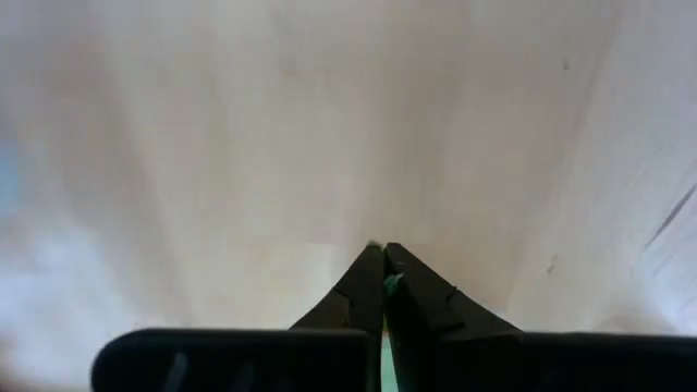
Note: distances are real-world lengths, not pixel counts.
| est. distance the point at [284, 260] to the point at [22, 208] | 6.3 in |
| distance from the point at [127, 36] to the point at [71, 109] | 2.1 in |
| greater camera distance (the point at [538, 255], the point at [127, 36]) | the point at [538, 255] |
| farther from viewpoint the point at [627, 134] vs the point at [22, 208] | the point at [22, 208] |
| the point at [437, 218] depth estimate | 6.7 in |
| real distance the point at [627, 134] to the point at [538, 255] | 2.6 in |
